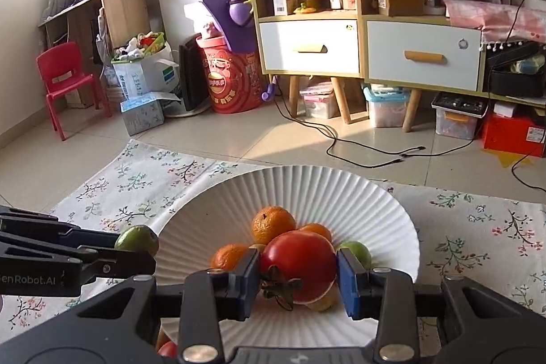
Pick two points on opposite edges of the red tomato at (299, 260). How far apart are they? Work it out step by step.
Physical size ≈ 3.0 cm
Opposite edges: (274, 238), (329, 287)
Apparent size = √((329 − 274)² + (287 − 238)²) = 74 px
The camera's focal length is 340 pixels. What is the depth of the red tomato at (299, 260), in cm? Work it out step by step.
Distance from the camera = focal length × physical size ÷ apparent size = 340 × 3.0 ÷ 74 = 13.8 cm
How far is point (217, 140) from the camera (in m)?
1.205
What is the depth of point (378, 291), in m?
0.094
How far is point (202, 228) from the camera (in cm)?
28.3
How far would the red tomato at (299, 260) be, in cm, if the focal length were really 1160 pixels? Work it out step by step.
Distance from the camera = focal length × physical size ÷ apparent size = 1160 × 3.0 ÷ 74 = 47.0 cm
